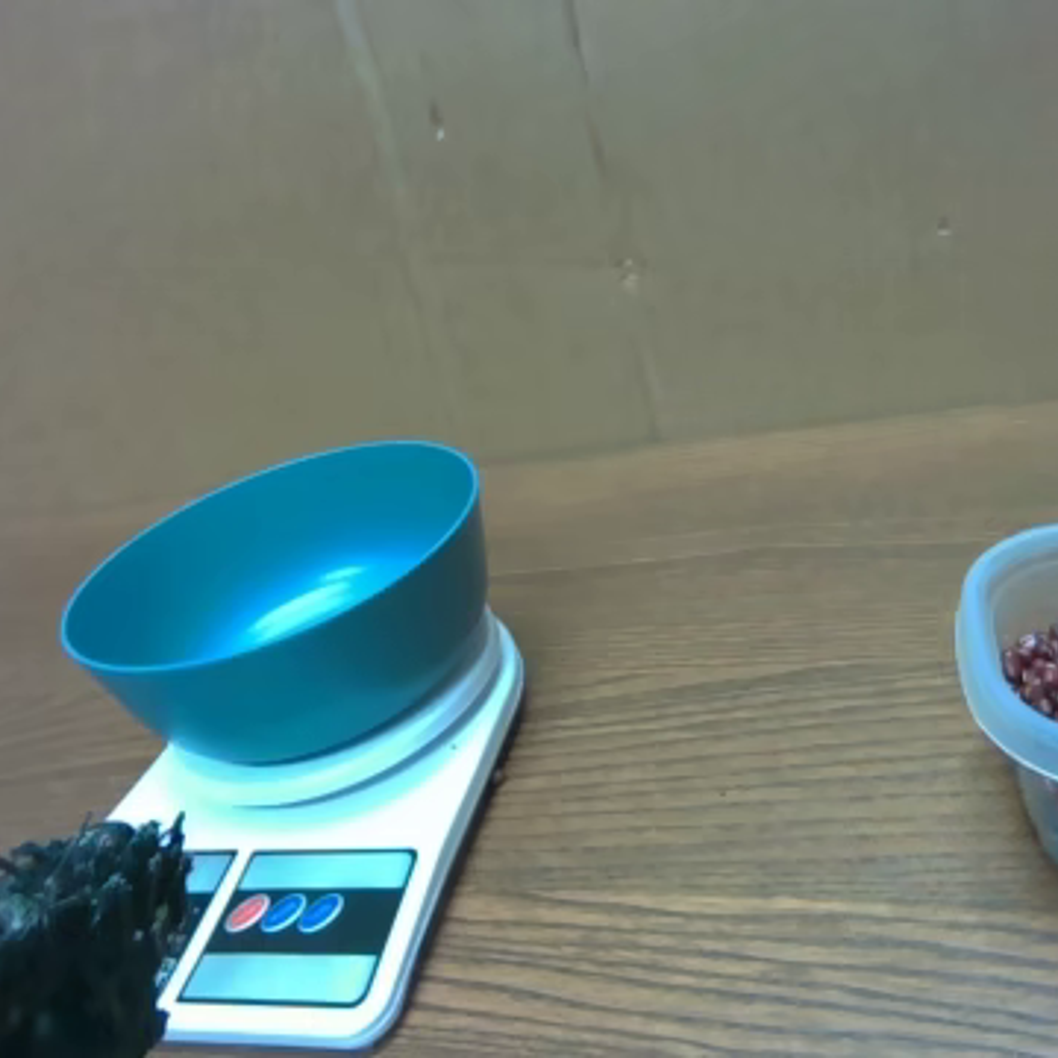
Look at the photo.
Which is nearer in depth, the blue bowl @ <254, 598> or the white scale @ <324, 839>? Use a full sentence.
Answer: Of the blue bowl @ <254, 598> and the white scale @ <324, 839>, the camera is closer to the white scale.
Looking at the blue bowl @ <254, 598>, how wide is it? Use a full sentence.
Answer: The real width of the blue bowl @ <254, 598> is roughly 14 cm.
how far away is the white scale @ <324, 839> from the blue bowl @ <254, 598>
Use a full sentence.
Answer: Between the blue bowl @ <254, 598> and the white scale @ <324, 839>, the distance is 14 cm.
